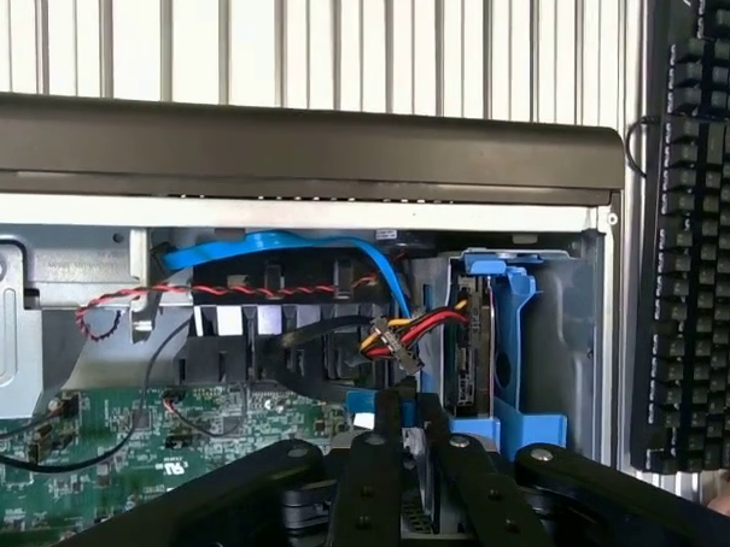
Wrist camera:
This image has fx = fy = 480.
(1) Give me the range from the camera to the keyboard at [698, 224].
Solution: approximately 37.4 centimeters
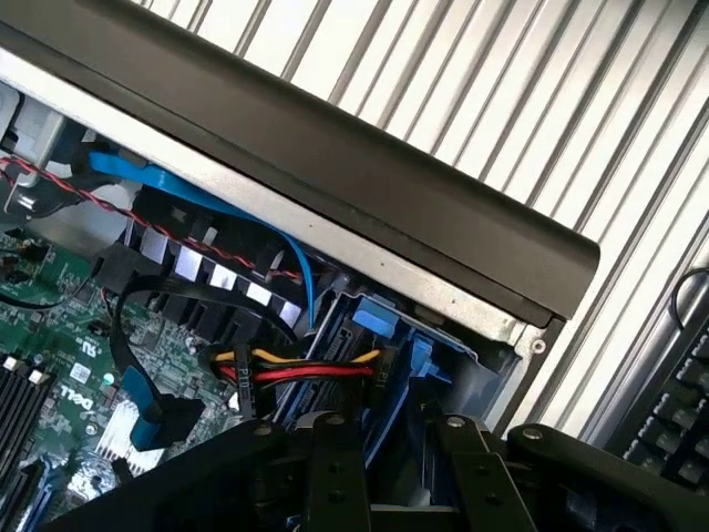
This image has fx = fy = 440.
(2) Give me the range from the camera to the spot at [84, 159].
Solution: approximately 18.5 centimeters
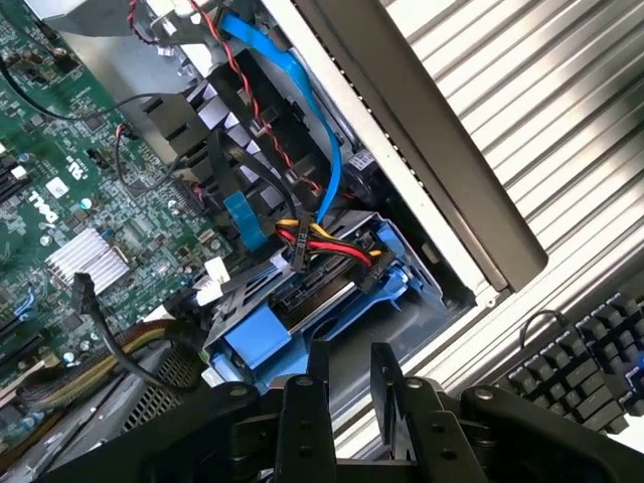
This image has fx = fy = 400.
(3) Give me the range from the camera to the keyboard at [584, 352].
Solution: approximately 37.1 centimeters
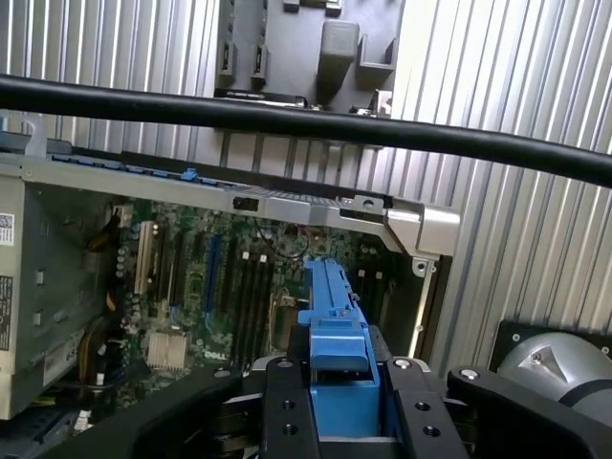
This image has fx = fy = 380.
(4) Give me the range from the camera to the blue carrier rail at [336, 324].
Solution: approximately 12.6 centimeters
